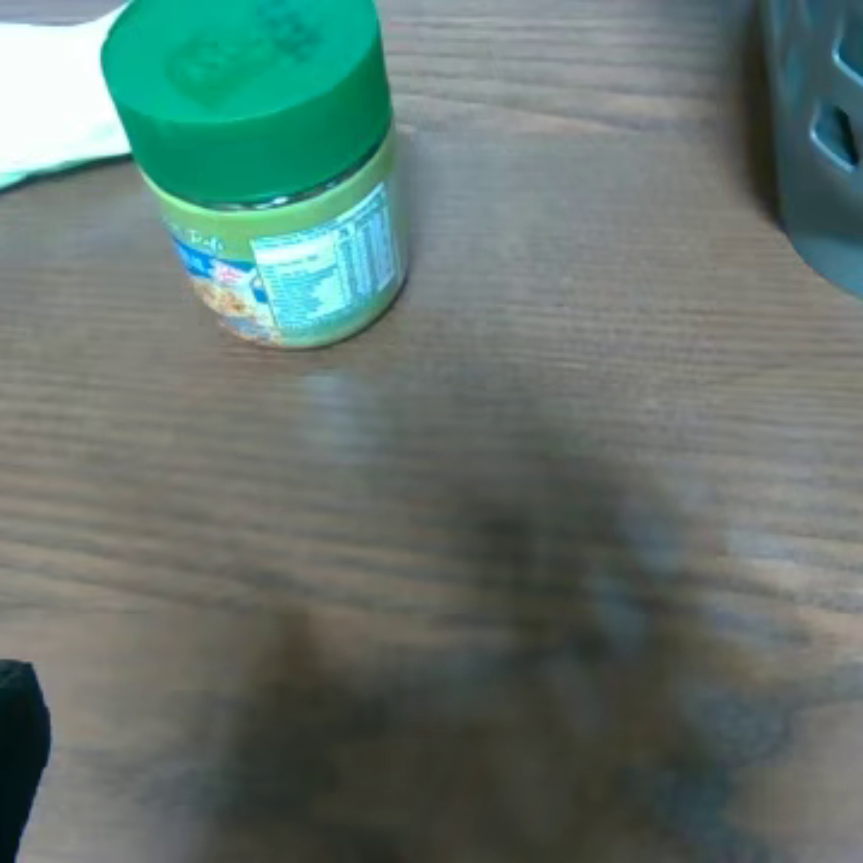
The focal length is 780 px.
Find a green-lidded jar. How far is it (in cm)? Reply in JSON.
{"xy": [248, 80], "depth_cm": 17.5}
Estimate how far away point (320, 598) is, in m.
0.196
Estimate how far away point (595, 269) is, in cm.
24.6
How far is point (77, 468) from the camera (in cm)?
22.0
